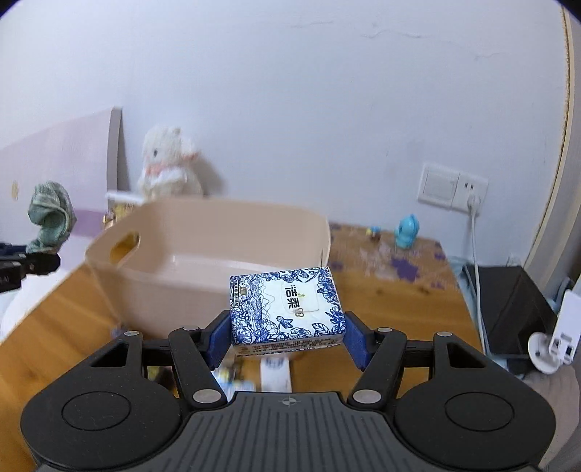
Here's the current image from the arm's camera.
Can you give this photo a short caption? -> A black gripper holds a blue-and-white patterned packet above a wooden table.
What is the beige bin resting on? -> The beige bin is resting on the wooden table.
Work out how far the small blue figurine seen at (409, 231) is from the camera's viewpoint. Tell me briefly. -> The z-distance from the camera to the small blue figurine seen at (409, 231) is 534mm.
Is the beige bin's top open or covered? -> The beige bin's top is open.
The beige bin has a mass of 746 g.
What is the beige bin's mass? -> The beige bin's mass is 746 g.
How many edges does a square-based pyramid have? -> A square-based pyramid has eight edges.
